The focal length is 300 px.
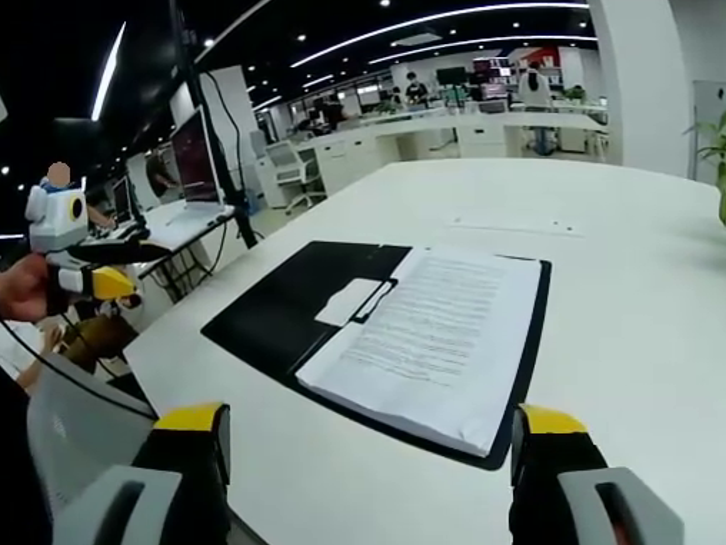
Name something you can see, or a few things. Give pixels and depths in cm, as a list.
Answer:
- pages (440, 331): 32.8 cm
- folder (283, 309): 46.3 cm

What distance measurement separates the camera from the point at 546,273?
0.372 m

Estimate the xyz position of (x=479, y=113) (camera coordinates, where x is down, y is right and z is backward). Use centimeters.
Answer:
(-176.9, 128.6, -284.9)

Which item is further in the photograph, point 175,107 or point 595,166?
point 175,107

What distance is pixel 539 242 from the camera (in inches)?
17.60

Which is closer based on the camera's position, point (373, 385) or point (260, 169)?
point (373, 385)

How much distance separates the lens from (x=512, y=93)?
374.3cm

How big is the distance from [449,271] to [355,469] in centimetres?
29.8

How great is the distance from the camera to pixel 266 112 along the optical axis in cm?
501.2

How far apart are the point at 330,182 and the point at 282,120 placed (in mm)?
3084

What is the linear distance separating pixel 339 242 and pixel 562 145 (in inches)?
189.40

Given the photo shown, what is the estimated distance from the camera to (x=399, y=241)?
0.570 meters

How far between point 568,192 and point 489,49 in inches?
268.44

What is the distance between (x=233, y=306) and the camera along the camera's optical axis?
51.0 centimetres

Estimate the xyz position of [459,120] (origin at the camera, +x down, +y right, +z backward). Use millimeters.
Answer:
(-1361, 859, -2370)

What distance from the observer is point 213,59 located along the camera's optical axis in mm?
3526

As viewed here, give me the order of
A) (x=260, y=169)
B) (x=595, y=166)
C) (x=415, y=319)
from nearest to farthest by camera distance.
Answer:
1. (x=415, y=319)
2. (x=595, y=166)
3. (x=260, y=169)

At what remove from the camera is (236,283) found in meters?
0.590
